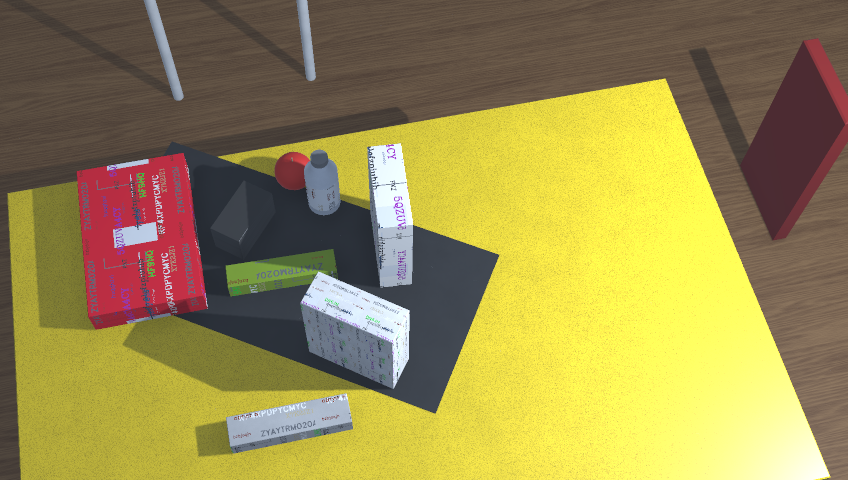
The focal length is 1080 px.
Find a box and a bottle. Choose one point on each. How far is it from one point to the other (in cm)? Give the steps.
Box: at (279, 272), depth ≈ 183.6 cm
Bottle: at (322, 183), depth ≈ 184.3 cm
Offset in the image plane ≈ 16.9 cm
Depth offset = 184.3 - 183.6 = 0.7 cm
Total distance = √(offset in the image plane² + depth offset²) = √(16.9² + 0.7²) = 16.9 cm
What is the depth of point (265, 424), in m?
1.705
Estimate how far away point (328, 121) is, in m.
3.033
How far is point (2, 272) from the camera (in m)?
2.784
